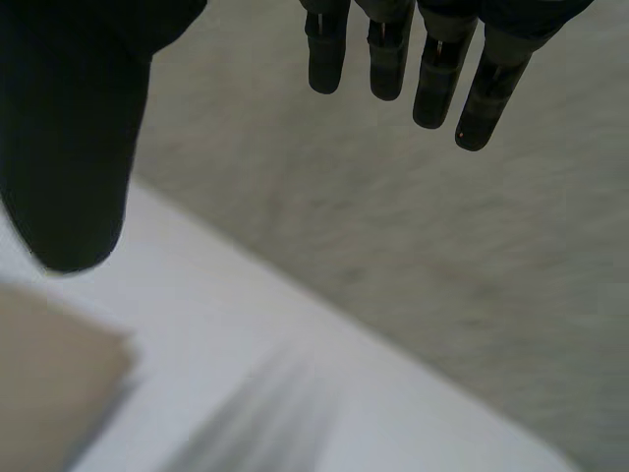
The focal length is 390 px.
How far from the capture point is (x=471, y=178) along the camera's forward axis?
59.1 centimetres

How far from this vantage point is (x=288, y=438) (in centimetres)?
37.0

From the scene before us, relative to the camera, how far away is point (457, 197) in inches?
23.63

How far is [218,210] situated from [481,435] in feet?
1.85

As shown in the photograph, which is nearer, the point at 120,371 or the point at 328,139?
the point at 120,371

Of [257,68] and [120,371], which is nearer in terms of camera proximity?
[120,371]

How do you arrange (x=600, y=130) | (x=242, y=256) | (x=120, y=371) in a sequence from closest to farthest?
(x=120, y=371) → (x=600, y=130) → (x=242, y=256)

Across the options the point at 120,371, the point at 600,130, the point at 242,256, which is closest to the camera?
the point at 120,371

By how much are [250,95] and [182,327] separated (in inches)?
16.66

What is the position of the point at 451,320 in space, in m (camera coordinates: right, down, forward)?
(0.229, 0.142, 0.628)

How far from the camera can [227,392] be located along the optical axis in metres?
0.39

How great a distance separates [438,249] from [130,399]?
0.48 m

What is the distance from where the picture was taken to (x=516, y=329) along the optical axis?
60.1cm

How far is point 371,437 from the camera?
0.43 metres

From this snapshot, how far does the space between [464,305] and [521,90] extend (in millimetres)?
332

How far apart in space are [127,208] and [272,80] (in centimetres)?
33.3

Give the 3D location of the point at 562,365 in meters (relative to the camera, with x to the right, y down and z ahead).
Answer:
(0.386, 0.203, 0.588)

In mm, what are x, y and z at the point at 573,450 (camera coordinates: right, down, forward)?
(411, 341, 600)

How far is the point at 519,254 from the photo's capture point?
1.920 feet

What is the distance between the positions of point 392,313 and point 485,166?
0.28 m

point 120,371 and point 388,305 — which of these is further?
point 388,305

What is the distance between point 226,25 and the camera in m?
0.68

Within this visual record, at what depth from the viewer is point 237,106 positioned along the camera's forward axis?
0.69 metres
